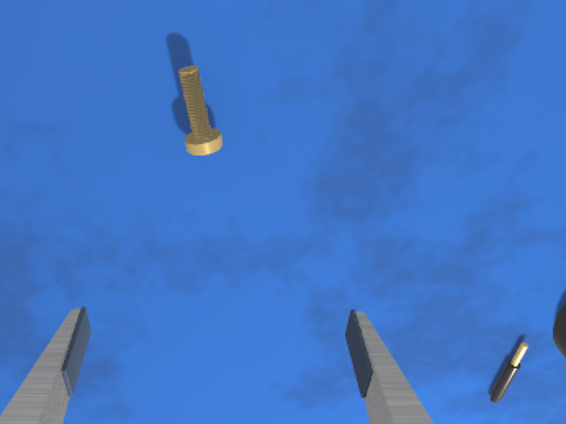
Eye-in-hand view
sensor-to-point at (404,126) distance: 0.22 metres
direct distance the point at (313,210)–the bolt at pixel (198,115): 0.07 metres
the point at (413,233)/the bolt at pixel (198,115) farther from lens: The point at (413,233)
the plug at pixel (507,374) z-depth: 0.31 metres
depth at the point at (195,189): 0.22 metres
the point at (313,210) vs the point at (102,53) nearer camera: The point at (102,53)
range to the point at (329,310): 0.27 metres
